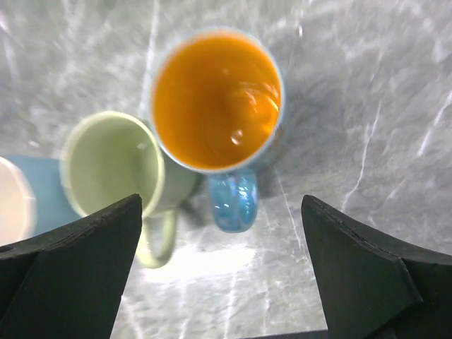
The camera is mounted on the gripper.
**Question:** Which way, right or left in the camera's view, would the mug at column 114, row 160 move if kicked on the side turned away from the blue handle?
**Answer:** right

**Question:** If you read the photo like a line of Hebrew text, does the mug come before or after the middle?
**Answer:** after

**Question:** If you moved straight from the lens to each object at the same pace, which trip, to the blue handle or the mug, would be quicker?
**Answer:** the blue handle

